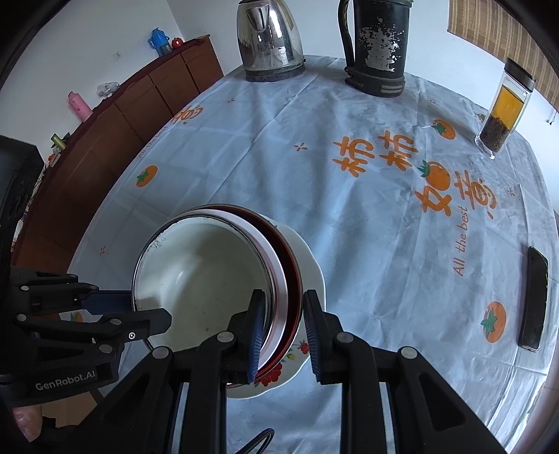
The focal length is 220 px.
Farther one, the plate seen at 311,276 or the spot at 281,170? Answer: The spot at 281,170
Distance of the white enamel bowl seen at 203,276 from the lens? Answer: About 16.5 centimetres
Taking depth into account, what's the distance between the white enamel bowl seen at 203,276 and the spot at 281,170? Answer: About 18.4 centimetres
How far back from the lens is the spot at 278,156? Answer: About 29.7 centimetres
